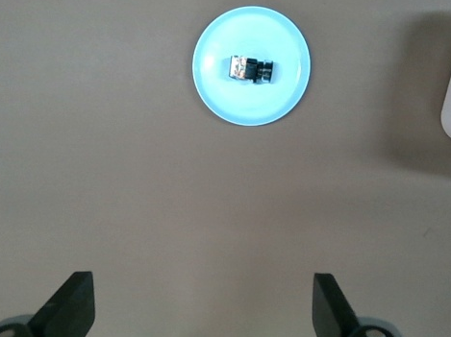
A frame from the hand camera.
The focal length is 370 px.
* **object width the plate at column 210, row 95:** 18.7 cm
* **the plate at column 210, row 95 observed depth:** 60.8 cm
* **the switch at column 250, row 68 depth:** 57.6 cm
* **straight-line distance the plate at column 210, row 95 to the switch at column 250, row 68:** 8.0 cm
